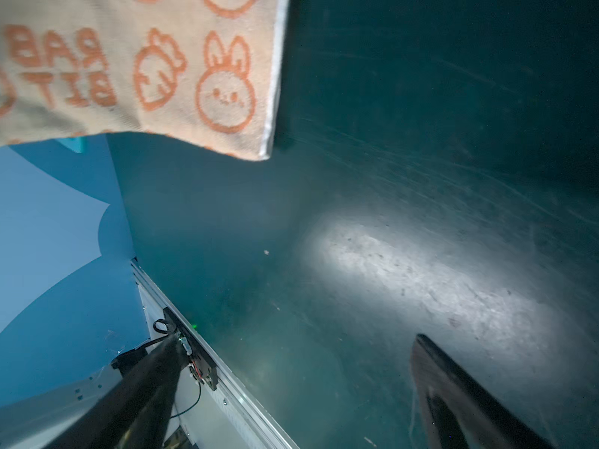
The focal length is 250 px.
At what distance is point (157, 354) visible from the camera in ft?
0.269

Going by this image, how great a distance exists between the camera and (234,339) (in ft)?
1.250

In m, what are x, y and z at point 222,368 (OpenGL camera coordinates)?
(-0.136, -0.236, -0.450)

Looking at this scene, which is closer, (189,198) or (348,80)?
(348,80)

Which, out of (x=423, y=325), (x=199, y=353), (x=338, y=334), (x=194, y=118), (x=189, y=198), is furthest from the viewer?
(x=199, y=353)

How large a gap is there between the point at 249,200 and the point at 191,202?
0.430 ft

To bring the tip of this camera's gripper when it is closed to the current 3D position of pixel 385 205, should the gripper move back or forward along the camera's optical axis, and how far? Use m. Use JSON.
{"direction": "forward", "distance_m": 0.065}

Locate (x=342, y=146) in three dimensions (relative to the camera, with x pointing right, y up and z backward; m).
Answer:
(0.028, 0.049, -0.167)

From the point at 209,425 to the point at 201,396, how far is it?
0.088 metres

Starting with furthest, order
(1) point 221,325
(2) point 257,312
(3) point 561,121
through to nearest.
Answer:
(1) point 221,325 > (2) point 257,312 > (3) point 561,121

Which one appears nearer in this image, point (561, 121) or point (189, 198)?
point (561, 121)

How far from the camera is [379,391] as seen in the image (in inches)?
8.54

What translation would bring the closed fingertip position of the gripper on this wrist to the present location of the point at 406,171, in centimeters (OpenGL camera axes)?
(6.6, 7.4, -5.0)

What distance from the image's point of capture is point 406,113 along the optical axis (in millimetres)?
137

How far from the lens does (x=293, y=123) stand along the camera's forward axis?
18.6 centimetres

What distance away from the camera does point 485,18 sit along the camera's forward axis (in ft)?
0.348

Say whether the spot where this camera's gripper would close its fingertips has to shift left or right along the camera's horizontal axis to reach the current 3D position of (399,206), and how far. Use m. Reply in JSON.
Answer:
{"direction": "right", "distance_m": 0.066}

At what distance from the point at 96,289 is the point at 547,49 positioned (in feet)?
2.896

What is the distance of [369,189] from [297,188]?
0.062 meters

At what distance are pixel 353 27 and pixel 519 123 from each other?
95 mm

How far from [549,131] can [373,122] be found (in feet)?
0.249

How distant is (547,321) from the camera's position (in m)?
0.129

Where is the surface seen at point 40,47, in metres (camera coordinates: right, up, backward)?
(-0.193, 0.123, -0.172)

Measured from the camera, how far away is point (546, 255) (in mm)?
121

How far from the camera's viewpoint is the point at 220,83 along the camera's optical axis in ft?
0.601

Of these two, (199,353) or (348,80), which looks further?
(199,353)

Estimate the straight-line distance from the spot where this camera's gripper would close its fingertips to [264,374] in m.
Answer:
0.295
